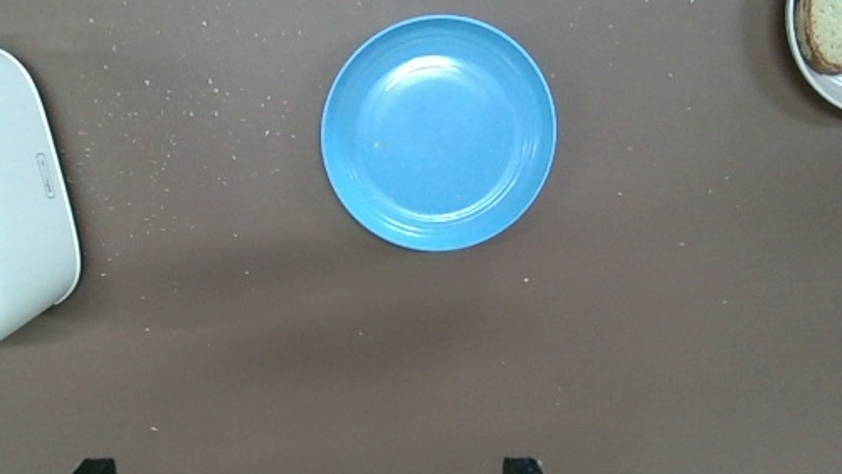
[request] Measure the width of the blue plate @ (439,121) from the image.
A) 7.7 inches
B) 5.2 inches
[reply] A) 7.7 inches
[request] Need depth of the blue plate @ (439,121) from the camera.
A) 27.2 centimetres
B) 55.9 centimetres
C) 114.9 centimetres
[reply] B) 55.9 centimetres
